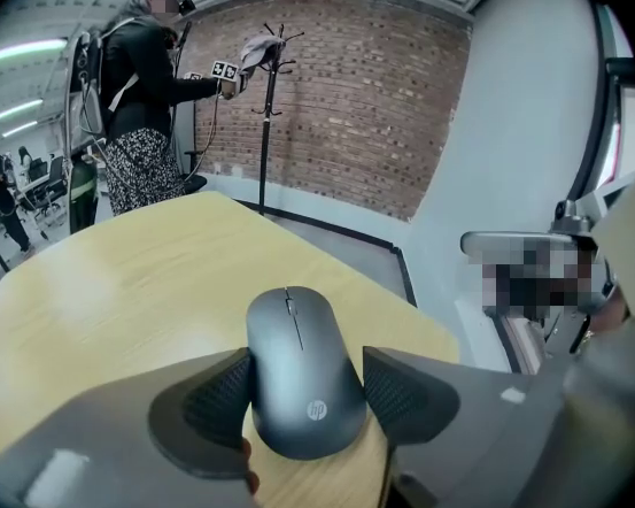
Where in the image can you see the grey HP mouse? (303,366)
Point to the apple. Not in frame
